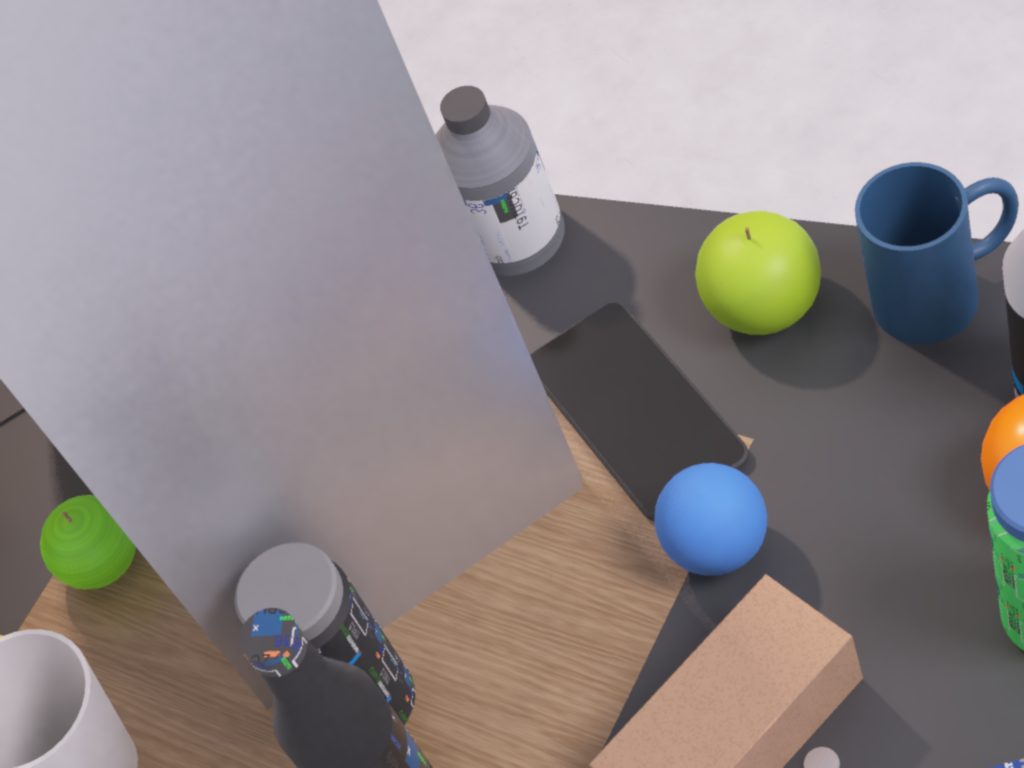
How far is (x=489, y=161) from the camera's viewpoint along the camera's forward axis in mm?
1349

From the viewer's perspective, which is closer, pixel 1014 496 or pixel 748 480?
pixel 1014 496

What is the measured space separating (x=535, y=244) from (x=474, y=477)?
0.727 ft

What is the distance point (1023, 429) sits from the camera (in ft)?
3.895

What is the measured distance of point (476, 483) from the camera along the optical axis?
1.259 m

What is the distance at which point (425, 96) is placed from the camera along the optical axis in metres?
2.422

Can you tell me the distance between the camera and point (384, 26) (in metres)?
0.990

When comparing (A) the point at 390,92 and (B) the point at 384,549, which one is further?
(B) the point at 384,549

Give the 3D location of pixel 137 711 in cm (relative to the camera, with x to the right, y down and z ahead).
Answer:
(-23.4, 20.5, 131.6)

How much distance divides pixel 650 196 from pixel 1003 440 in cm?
109.8

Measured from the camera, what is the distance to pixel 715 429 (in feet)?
4.314

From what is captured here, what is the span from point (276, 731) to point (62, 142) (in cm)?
35.5

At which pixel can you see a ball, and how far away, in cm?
[710,519], 121.8 cm

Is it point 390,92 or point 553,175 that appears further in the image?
point 553,175

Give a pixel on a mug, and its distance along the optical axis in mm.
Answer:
(935, 271), 1261 mm

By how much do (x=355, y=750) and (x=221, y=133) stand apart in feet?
1.116

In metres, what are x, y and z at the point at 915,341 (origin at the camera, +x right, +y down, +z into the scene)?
(0.253, -0.027, 1.321)

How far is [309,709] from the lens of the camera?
1.083m

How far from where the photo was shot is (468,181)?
1.355 m
